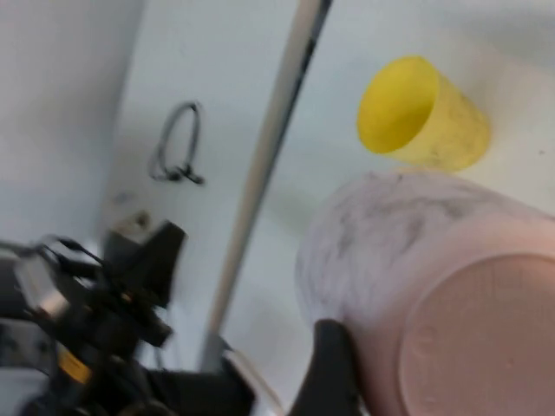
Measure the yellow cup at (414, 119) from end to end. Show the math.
Physical span ≈ 10.3 cm
Endpoints: (373, 80), (463, 167)
Apparent span = √((463 − 373)² + (167 − 80)²) = 125 px
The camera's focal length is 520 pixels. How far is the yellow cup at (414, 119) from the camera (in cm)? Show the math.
Depth = focal length × physical span ÷ apparent span = 520 × 10.3 ÷ 125 = 42.8 cm
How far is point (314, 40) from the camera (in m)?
0.746
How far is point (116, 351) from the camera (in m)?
0.472
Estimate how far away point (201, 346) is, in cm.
74.1
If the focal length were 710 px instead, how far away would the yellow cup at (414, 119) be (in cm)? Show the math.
Depth = focal length × physical span ÷ apparent span = 710 × 10.3 ÷ 125 = 58.5 cm
